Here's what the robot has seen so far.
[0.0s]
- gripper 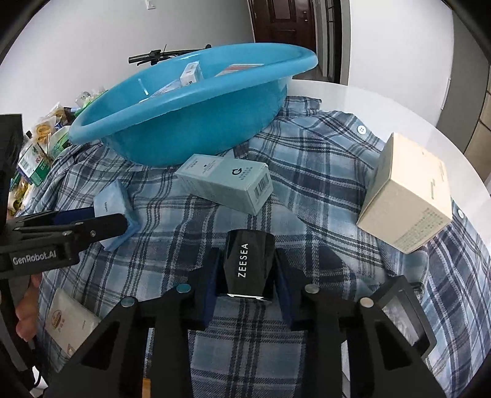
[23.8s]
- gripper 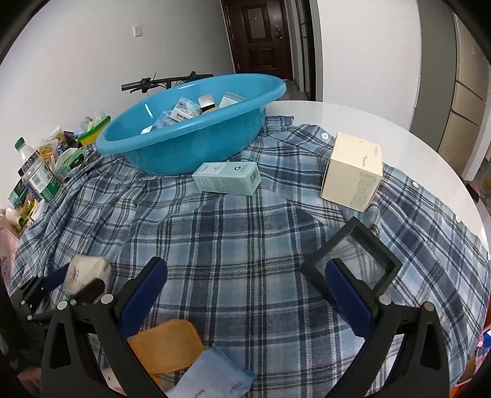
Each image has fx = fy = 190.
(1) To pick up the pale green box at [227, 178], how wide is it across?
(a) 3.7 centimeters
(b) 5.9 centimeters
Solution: (a) 3.7 centimeters
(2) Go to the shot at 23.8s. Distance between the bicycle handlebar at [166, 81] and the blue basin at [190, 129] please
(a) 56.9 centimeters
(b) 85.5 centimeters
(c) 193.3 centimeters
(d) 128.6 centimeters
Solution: (b) 85.5 centimeters
